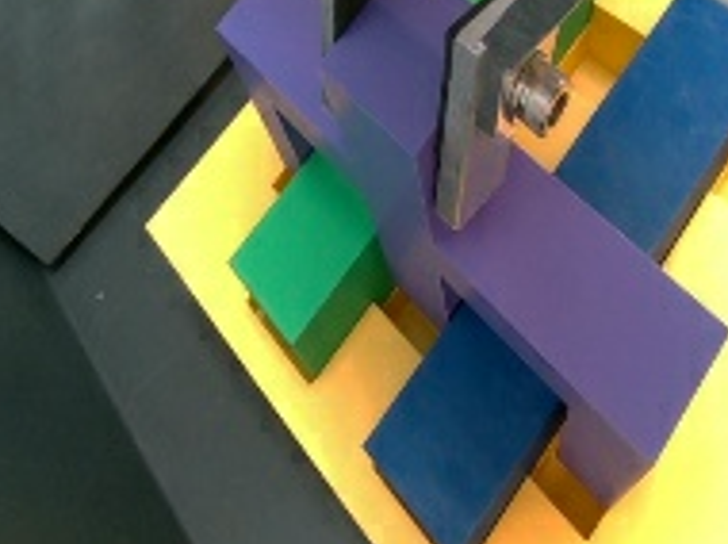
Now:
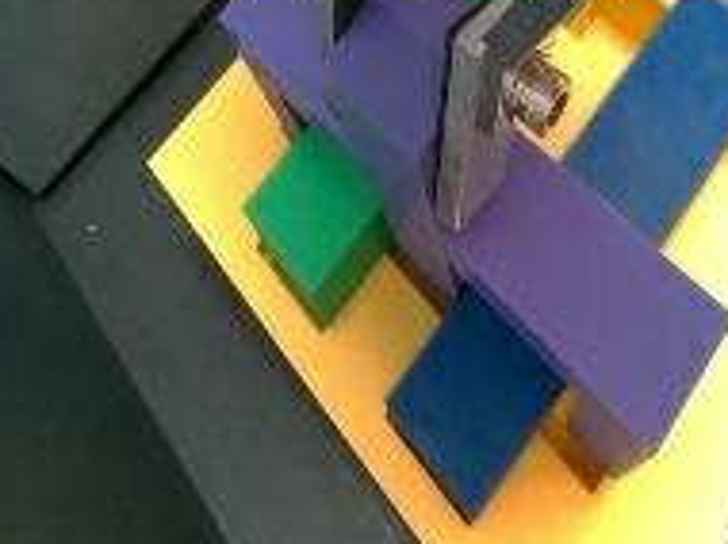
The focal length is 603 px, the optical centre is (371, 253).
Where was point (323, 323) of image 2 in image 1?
[311, 375]
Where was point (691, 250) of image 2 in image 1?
[684, 283]
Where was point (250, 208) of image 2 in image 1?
[236, 262]
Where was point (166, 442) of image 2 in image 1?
[167, 504]
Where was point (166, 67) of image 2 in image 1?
[172, 137]
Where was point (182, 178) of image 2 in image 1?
[178, 239]
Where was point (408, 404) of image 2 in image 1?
[387, 449]
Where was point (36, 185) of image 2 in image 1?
[48, 256]
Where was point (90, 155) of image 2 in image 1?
[99, 225]
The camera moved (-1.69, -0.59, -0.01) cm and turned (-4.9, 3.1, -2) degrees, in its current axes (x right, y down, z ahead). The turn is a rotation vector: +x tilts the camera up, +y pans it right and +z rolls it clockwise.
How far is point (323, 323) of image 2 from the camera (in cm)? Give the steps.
In image 1: (311, 375)
Lens distortion: small, but non-square pixels can throw off triangulation
Depth ≈ 21.8 cm
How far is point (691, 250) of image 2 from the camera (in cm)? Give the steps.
In image 1: (684, 283)
Lens distortion: small
Without the rotation = (684, 283) rotated by (4.9, -3.1, 2) degrees = (643, 241)
Disparity in x = 643 − 691 = -48 px
Pixels from centre = 643 − 371 = 272 px
Depth = (focal length × move right − pixels from centre × move ahead) ÷ disparity = (603 × (-1.69) − 272 × (-0.01)) ÷ (-48) = (-1019.07 − (-2.72)) ÷ (-48) = -1016.35 ÷ (-48) = 21.2 cm
